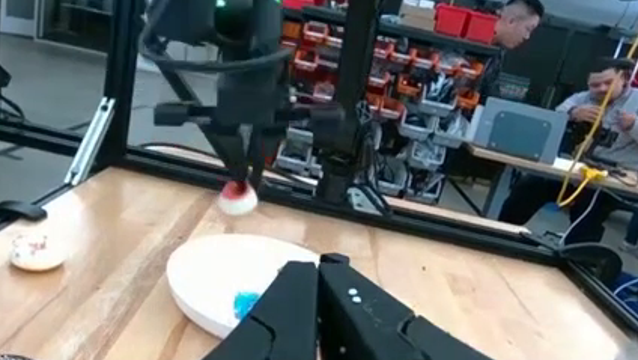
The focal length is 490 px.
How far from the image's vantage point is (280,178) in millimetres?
815

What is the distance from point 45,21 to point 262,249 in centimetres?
463.7

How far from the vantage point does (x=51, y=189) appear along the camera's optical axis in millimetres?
606

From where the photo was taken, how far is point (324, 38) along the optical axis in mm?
2351

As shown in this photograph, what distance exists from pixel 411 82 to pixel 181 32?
194.5cm

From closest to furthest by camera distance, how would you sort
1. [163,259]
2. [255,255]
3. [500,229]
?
1. [163,259]
2. [255,255]
3. [500,229]

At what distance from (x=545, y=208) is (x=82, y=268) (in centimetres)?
306.9

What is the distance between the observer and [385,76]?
7.302ft

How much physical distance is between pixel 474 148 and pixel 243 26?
76.73 inches

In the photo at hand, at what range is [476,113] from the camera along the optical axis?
2275 mm

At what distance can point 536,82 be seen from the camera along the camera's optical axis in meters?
3.938

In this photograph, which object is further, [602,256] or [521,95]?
[521,95]

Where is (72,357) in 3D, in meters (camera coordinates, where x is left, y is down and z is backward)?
(0.181, 0.131, -0.336)

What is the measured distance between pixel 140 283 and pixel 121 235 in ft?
0.341

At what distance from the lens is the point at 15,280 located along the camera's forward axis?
0.403m

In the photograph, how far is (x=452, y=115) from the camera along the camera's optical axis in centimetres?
225.7

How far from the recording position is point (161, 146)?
2.807ft

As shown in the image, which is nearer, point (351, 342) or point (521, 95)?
point (351, 342)

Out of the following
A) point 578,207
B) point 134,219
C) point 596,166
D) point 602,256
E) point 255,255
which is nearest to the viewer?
point 255,255

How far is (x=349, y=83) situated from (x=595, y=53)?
395.1cm

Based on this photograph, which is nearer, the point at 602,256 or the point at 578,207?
the point at 602,256

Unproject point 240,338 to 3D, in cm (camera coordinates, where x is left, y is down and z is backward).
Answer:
(1.1, 2.2, -6.5)

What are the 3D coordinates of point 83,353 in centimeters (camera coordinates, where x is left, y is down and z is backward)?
(17.6, 13.0, -34.3)
